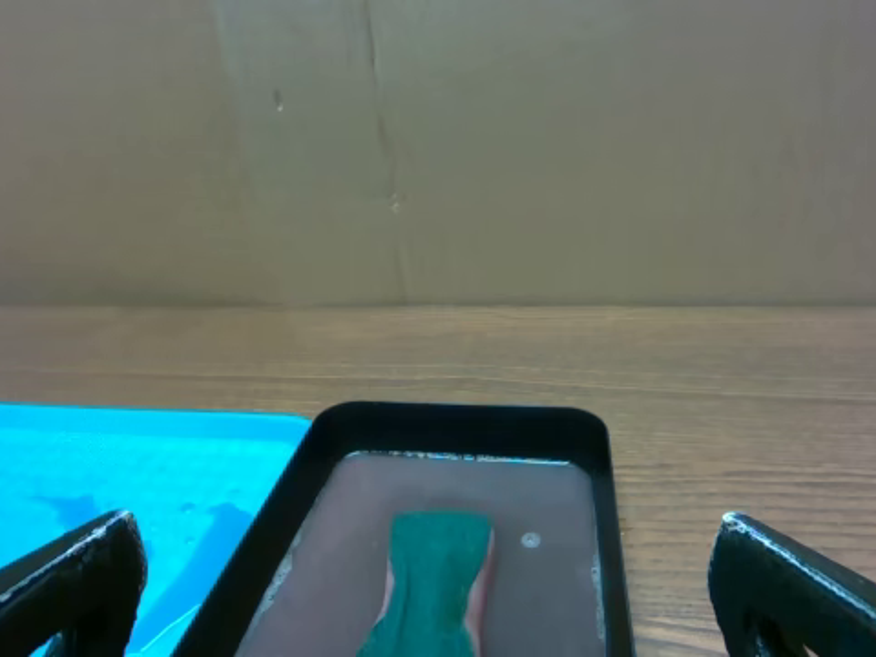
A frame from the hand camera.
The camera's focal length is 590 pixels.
tool-frame move to the green sponge	0.3 inches to the right; 6.5 inches down; 6.5 inches forward
TCP to the narrow black plastic tray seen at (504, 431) along tool axis	9.9 inches
TCP lateral offset to the narrow black plastic tray	2.0 inches to the right
